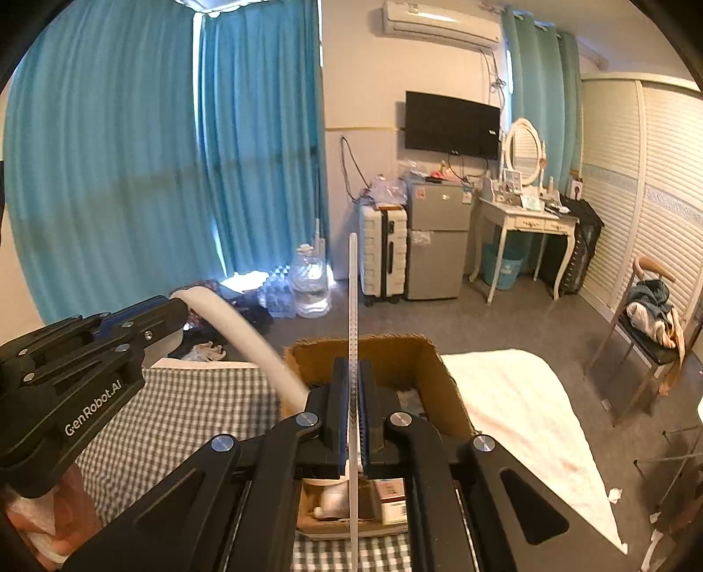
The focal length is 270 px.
Which one is less deep in the scene, point (179,326) or point (449,235)? Answer: Point (179,326).
I'd like the distance from the camera to the cardboard box seen at (443,383). I need it in feet. Answer: 1.2 ft.
What distance is point (484,269) from the camera at (feet)? Answer: 6.5 ft.
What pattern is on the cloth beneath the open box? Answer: A dark and white check
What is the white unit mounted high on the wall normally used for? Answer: It is an air conditioner, used to cool or heat the air in a room.
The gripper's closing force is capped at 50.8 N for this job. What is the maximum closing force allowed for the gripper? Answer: 50.8 N
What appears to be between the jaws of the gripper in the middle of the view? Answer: A thin, pale upright strip
